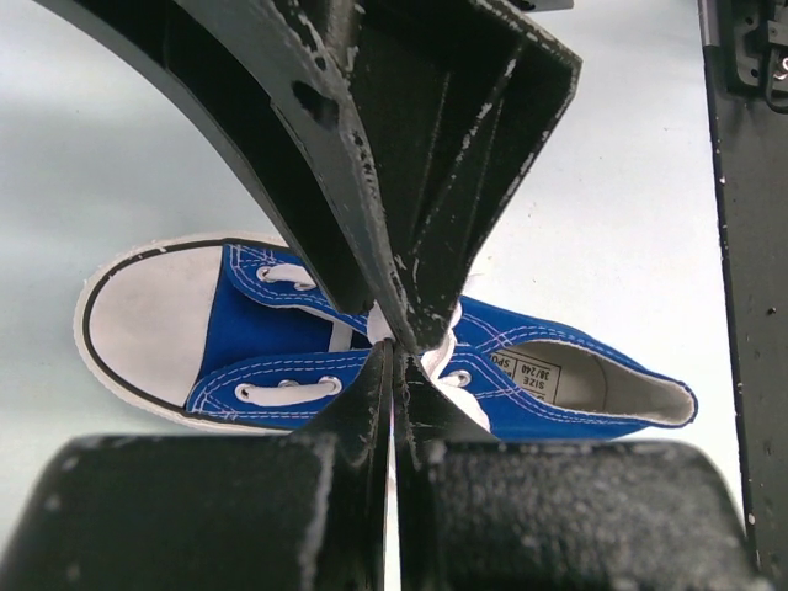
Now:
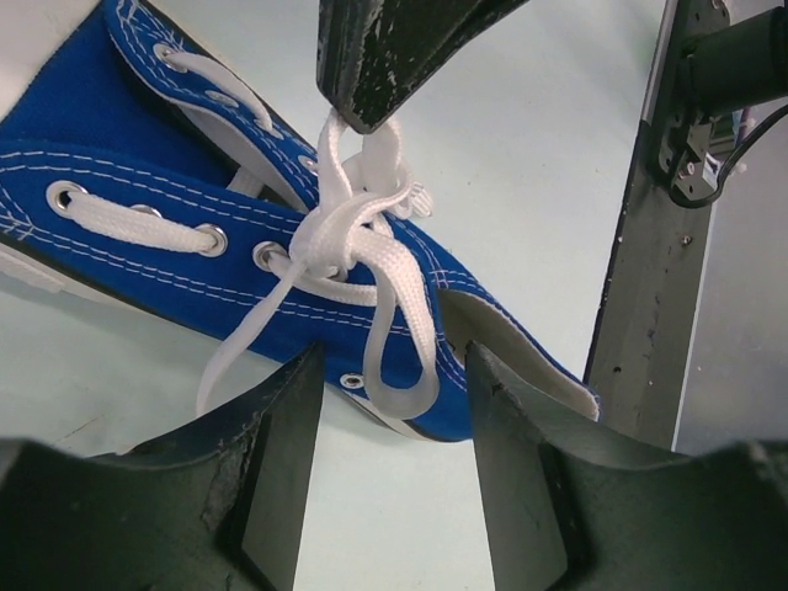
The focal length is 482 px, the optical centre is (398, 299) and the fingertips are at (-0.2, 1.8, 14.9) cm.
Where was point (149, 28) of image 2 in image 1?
[251, 260]
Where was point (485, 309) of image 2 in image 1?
[555, 345]
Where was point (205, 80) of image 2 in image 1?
[290, 282]
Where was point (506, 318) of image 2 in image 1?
[576, 345]
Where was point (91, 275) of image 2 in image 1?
[274, 424]
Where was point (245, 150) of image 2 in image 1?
[330, 317]
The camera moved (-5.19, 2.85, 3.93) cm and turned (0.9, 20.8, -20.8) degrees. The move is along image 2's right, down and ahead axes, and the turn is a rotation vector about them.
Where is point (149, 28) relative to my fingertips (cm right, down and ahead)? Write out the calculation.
Same point in image 1: (251, 260)
Lens distortion: small
Without the rotation = (251, 260) rotated by (-0.9, -20.8, 20.8) degrees = (59, 165)
Shift in y = 165 - 28 = 137 px
Pixels from centre = 165 - 299 = -134 px
Depth = (focal length · move down - pixels from centre · move ahead) / shift = (482 · 2.85 - (-134) · 3.93) / 137 = (1373.7 - (-526.62)) / 137 = 1900.32 / 137 = 13.9 cm
Right of the camera = (x - centre x) · depth / focal length = (149 - 398) · 13.9 / 482 = -7.2 cm
Down from the camera = (y - centre y) · depth / focal length = (28 - 299) · 13.9 / 482 = -7.8 cm
Offset = (right, down, depth) - fingertips = (-7.2, -7.8, 13.9) - (-0.2, 1.8, 14.9) = (-7.0, -9.6, -1.0) cm
If I closed now, would that point be between the fingertips? no
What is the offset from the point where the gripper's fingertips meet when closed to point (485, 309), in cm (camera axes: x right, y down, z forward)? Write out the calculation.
Same point in image 1: (555, 345)
Lens distortion: small
Without the rotation = (555, 345) rotated by (-0.9, -20.8, 20.8) degrees = (352, 370)
Shift in x = 352 - 485 = -133 px
Pixels from centre = 352 - 398 = -46 px
Depth = (focal length · move right - pixels from centre · move ahead) / shift = (482 · (-5.19) - (-46) · 3.93) / (-133) = (-2501.58 - (-180.78)) / (-133) = -2320.8 / (-133) = 17.4 cm
Right of the camera = (x - centre x) · depth / focal length = (485 - 398) · 17.4 / 482 = 3.1 cm
Down from the camera = (y - centre y) · depth / focal length = (309 - 299) · 17.4 / 482 = 0.4 cm
Offset = (right, down, depth) - fingertips = (3.1, 0.4, 17.4) - (-0.2, 1.8, 14.9) = (3.3, -1.4, 2.5) cm
If I closed now, would that point be between the fingertips? no
